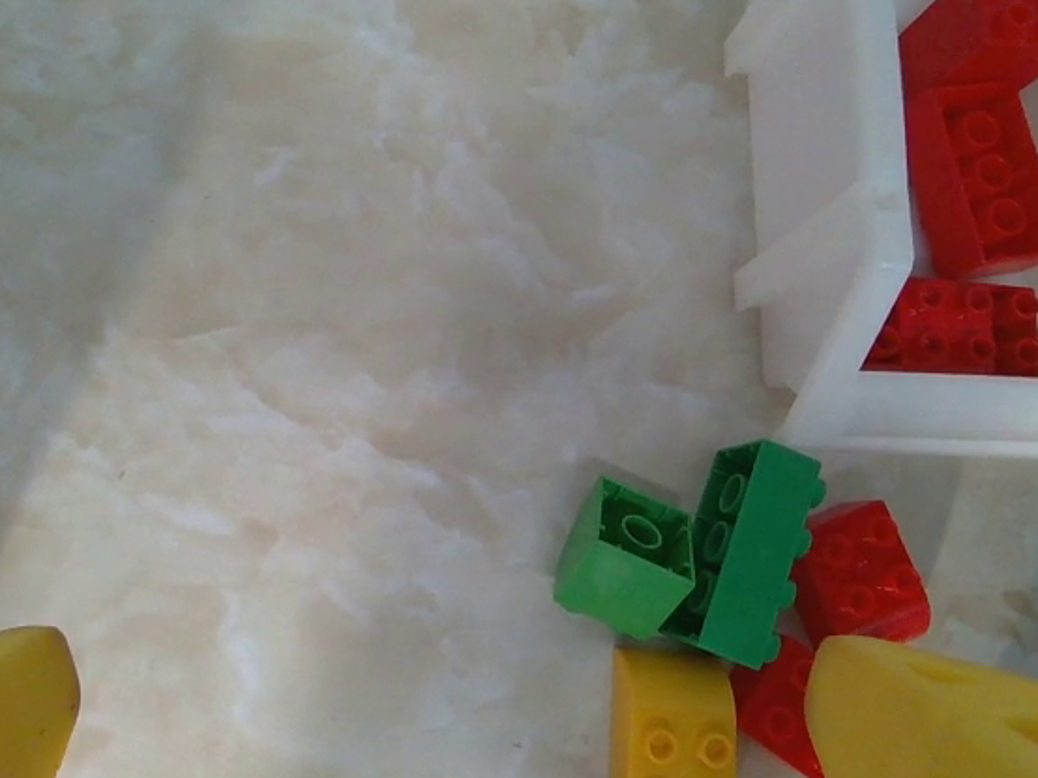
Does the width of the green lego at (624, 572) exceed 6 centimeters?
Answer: No.
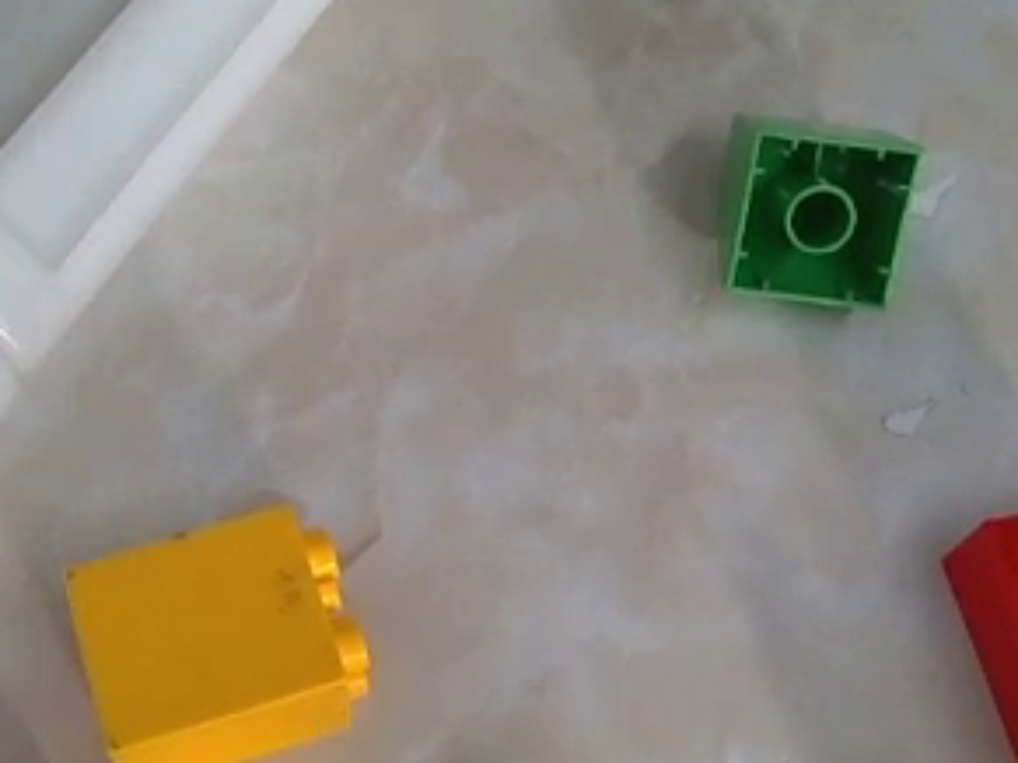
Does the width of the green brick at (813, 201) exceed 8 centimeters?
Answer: No.
